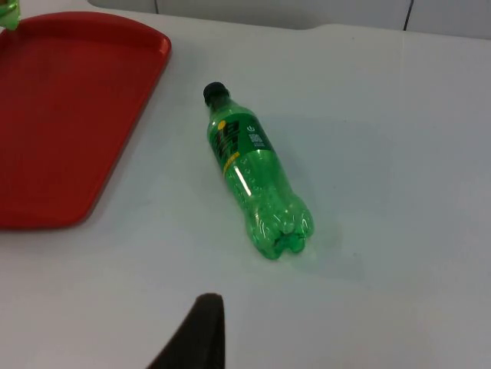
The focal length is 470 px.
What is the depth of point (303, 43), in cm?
69.8
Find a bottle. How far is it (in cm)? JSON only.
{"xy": [278, 218], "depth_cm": 43.7}
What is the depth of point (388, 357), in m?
0.392
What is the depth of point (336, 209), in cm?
49.5
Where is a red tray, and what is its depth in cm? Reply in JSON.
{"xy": [80, 72], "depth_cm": 65.0}
